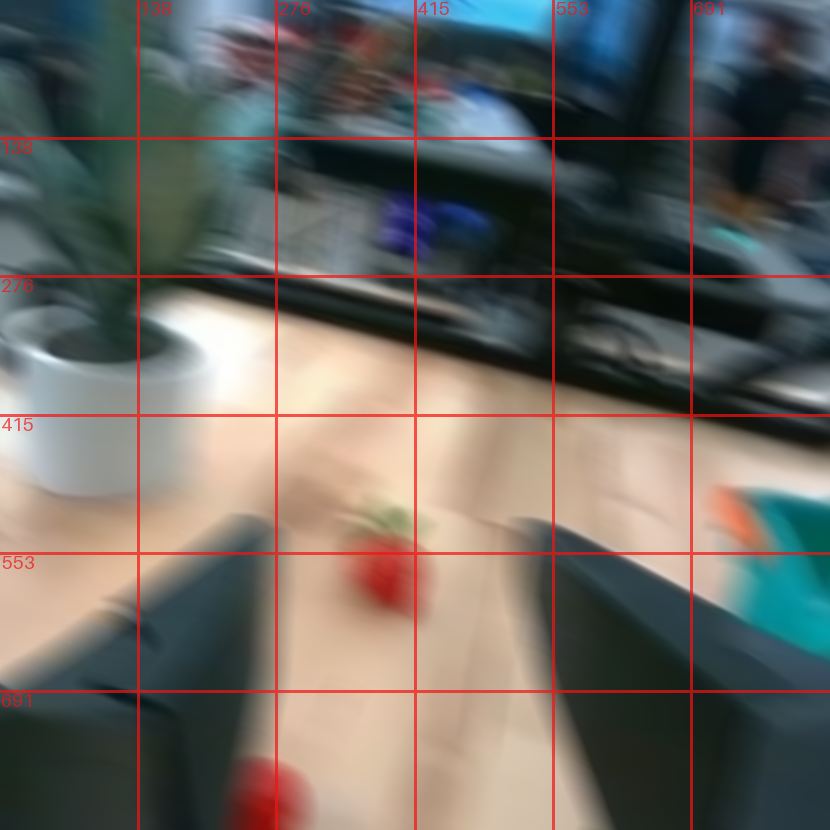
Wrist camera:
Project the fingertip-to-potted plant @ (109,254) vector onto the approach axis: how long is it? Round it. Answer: Approximately 11 inches
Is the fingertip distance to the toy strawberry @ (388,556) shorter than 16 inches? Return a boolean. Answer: True
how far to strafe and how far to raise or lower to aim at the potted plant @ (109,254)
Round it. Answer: Left 5 inches and up 0 inches
